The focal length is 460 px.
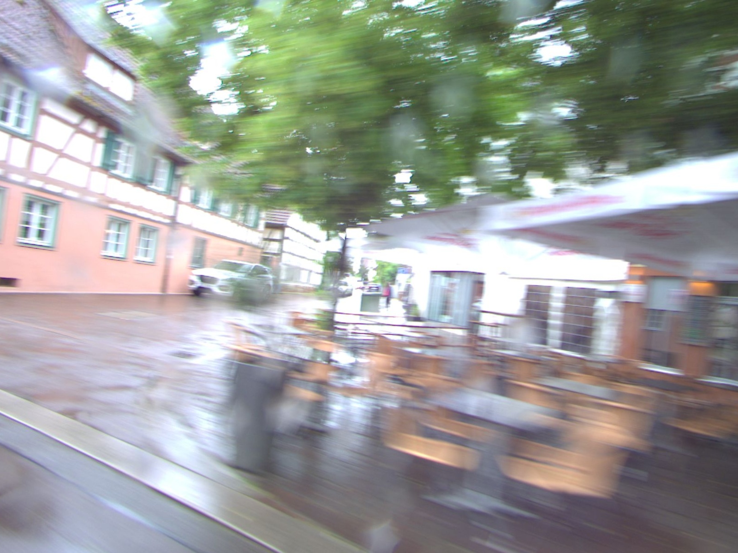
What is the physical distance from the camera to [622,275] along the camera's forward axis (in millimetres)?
10758

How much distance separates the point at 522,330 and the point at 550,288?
214 centimetres

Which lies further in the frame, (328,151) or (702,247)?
(702,247)

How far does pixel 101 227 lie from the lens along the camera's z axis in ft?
48.2

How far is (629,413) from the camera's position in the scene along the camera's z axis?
31.8 ft

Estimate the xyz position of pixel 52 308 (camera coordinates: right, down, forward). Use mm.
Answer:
(-7118, 692, 10688)

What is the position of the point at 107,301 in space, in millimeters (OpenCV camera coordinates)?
(-7298, 692, 13215)

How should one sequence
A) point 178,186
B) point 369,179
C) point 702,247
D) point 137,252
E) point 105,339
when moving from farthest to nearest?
1. point 178,186
2. point 137,252
3. point 105,339
4. point 702,247
5. point 369,179

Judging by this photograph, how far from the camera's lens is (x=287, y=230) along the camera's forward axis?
29.6 meters

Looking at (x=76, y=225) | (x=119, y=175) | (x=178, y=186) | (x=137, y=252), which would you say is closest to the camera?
(x=76, y=225)

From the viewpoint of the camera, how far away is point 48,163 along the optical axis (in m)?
12.9

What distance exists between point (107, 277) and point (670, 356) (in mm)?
16088

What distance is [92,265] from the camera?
14.5 meters

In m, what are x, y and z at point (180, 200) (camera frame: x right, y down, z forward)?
(-7.31, -2.84, 18.31)

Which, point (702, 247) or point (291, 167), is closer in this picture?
point (291, 167)

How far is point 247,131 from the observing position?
3.15 m

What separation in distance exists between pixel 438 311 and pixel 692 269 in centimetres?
1301

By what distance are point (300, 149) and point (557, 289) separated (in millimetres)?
10794

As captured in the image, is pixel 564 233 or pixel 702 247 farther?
pixel 702 247

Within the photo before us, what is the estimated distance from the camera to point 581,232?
5387mm

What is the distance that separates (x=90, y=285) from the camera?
14483mm

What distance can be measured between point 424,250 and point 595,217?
5.89m

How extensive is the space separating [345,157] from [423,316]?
16.3 m
